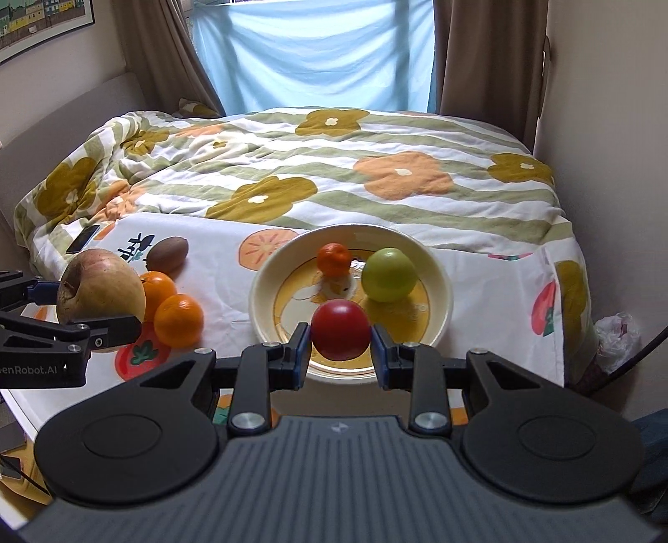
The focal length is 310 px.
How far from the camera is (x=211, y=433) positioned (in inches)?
1.98

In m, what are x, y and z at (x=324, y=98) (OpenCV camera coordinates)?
(-0.070, -0.830, 1.486)

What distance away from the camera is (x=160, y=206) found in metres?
0.865

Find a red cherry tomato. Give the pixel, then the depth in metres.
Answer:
(340, 331), 0.134 metres

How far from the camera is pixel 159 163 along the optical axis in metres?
1.048

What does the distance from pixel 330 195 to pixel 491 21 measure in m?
1.064

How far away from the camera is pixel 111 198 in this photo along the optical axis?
915 millimetres

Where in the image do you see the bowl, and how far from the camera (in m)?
(441, 301), 0.291 m

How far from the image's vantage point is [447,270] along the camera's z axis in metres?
0.353

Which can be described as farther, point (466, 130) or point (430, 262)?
point (466, 130)

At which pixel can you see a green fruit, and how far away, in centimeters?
[389, 281], 29.0 centimeters

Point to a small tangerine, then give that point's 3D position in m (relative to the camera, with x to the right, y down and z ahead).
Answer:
(334, 259), at (-0.003, 0.003, 0.329)

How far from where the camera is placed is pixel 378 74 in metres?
1.356

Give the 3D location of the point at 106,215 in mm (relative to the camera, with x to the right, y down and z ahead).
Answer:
(-816, -144, 870)

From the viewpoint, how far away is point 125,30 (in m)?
1.114

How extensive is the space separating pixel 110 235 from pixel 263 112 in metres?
1.007

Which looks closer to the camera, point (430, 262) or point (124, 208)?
point (430, 262)

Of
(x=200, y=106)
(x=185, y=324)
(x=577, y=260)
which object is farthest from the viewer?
(x=200, y=106)

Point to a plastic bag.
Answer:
[618, 338]

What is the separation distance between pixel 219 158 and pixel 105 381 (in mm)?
927

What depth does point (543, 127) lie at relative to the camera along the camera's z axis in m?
1.044

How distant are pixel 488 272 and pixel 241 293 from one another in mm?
293
